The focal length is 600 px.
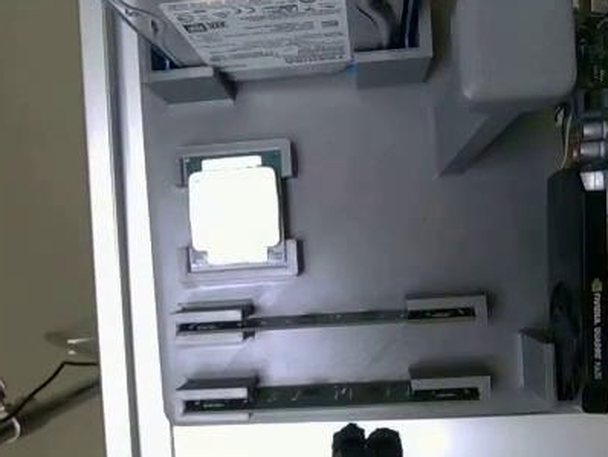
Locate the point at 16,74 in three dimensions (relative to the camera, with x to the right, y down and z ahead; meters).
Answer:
(-0.588, -0.313, 1.272)

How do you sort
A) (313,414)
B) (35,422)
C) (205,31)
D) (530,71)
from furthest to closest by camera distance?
(35,422), (313,414), (205,31), (530,71)

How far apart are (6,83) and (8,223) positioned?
288mm

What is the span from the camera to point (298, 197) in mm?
295

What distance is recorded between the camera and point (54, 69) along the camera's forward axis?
1.260 meters

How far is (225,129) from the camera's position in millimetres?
302

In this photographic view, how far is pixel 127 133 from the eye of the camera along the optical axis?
0.326 meters

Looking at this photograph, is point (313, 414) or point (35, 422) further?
point (35, 422)

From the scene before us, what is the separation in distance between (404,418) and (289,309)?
79 mm

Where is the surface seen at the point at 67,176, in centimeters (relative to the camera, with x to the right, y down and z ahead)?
(-47.6, -10.2, 123.8)

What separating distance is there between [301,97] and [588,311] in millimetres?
164

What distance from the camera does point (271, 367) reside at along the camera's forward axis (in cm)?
29.2

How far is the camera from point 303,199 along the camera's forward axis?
0.968 ft

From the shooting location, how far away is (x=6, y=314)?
4.053ft

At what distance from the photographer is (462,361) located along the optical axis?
28.1 centimetres

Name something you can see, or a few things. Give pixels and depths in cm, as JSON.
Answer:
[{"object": "ram", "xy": [330, 393], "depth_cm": 27.8}, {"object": "grey tray", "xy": [353, 239], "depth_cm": 29.1}, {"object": "graphics card", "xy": [590, 295], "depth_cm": 20.9}, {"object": "CPU", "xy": [234, 210], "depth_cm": 28.5}]

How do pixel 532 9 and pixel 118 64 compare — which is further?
pixel 118 64

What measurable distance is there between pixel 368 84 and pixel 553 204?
10.1cm
